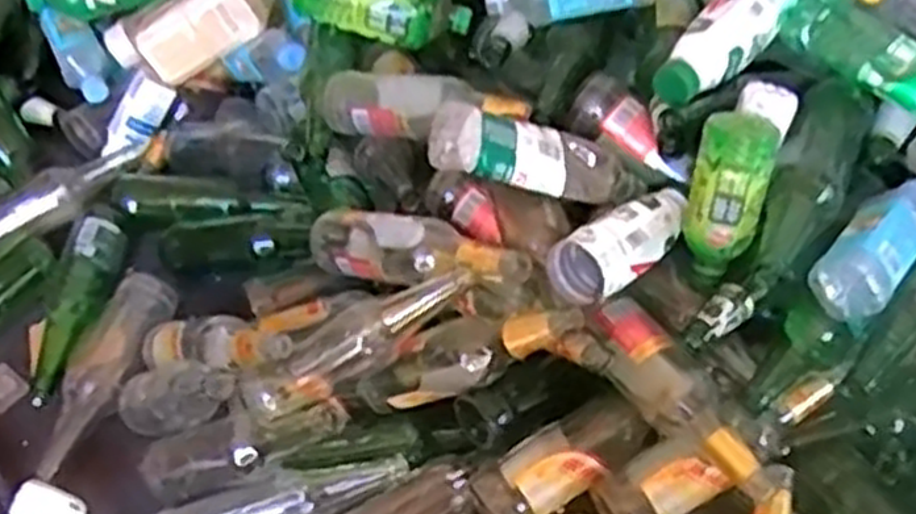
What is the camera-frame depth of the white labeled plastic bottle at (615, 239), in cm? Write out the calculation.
Opposite edges: (548, 279), (686, 202)
Actual size parallel to the image plane ~ 14.4 cm
Size in the image = sqrt((686 - 548)**2 + (279 - 202)**2) = 158 px
Focal length ~ 950 px
Depth = focal length * actual size / size in the image = 950 * 14.4 / 158 = 86.6 cm
